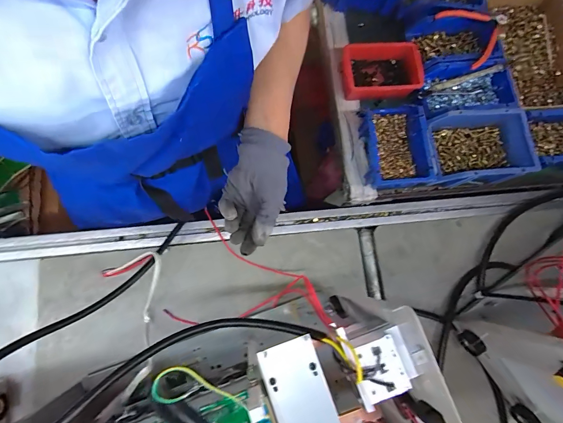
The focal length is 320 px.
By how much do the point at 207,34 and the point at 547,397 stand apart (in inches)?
25.39

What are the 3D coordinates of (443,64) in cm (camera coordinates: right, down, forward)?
(31.0, -28.4, 63.7)

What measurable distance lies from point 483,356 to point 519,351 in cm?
9.2

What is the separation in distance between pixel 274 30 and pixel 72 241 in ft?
1.764

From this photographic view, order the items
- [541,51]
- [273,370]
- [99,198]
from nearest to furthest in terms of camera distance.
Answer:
[273,370] → [99,198] → [541,51]

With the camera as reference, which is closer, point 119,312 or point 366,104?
point 119,312

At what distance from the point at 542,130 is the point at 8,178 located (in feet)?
4.390

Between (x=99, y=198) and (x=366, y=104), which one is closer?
(x=99, y=198)

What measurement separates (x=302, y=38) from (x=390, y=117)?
11.28 inches

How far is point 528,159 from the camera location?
598 mm

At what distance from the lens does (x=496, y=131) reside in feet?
2.057

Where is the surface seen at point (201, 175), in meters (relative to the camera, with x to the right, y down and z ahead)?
(-0.121, -0.055, 0.477)

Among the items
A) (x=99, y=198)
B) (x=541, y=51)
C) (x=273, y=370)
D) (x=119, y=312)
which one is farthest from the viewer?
(x=541, y=51)

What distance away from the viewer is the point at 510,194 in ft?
2.156

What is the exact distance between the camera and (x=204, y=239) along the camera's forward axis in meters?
0.602

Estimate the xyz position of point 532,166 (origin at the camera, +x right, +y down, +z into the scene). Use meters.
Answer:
(0.430, -0.079, 0.591)

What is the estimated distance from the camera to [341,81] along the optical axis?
65.0cm

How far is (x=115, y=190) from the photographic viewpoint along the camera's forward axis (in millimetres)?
430

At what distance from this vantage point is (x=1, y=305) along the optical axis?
539mm

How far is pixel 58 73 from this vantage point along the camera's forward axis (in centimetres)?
18.9

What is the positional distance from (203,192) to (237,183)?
12.1cm

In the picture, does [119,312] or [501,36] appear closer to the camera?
[119,312]

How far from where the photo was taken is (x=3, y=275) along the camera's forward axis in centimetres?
54.7
